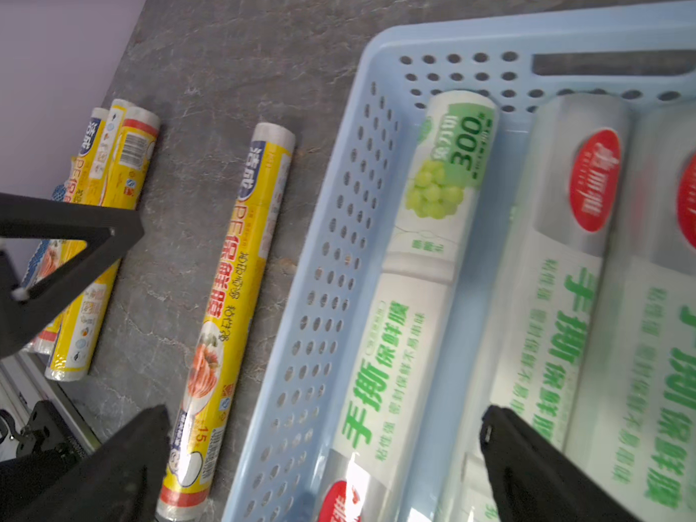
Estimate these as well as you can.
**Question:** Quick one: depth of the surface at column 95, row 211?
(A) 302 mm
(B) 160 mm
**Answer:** (B) 160 mm

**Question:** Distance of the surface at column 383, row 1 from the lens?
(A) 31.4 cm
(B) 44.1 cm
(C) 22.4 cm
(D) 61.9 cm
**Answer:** (A) 31.4 cm

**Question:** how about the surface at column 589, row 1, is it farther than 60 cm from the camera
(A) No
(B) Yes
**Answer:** (A) No

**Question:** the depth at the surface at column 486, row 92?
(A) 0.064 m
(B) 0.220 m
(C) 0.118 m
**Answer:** (B) 0.220 m

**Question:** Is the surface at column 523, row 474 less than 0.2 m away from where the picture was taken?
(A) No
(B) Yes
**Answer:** (B) Yes

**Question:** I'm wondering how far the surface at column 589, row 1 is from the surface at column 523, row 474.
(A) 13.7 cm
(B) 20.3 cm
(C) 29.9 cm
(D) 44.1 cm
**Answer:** (C) 29.9 cm

